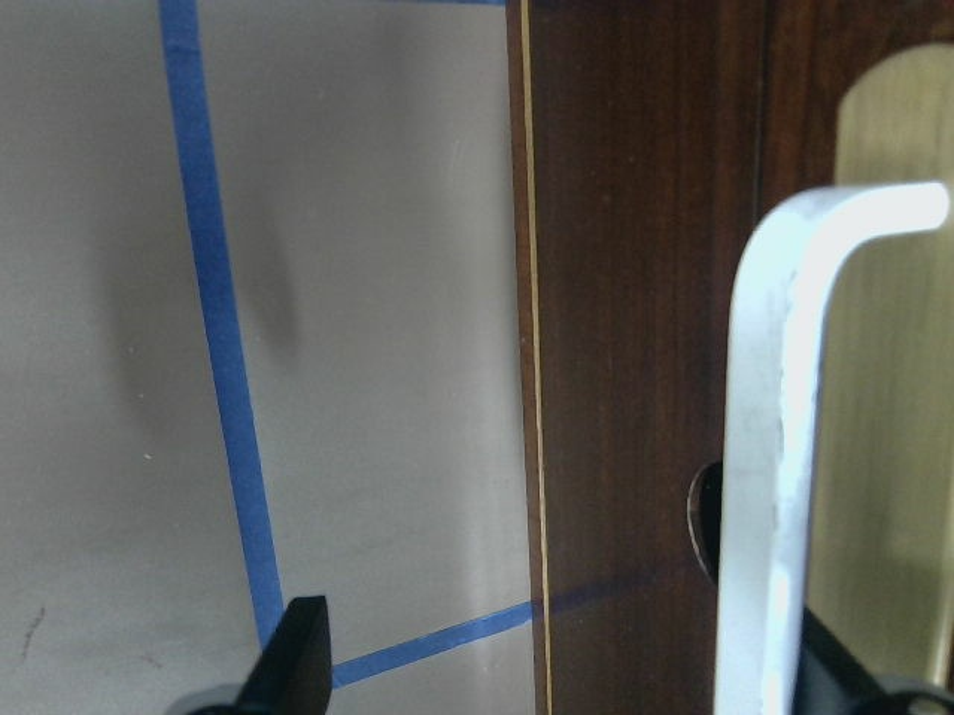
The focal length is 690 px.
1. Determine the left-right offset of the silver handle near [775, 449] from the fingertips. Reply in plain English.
Close to 0.035 m right.
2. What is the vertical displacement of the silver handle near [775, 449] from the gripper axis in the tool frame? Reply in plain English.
You need 0.049 m up.
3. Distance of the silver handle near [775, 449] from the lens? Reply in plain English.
It's about 0.111 m away.
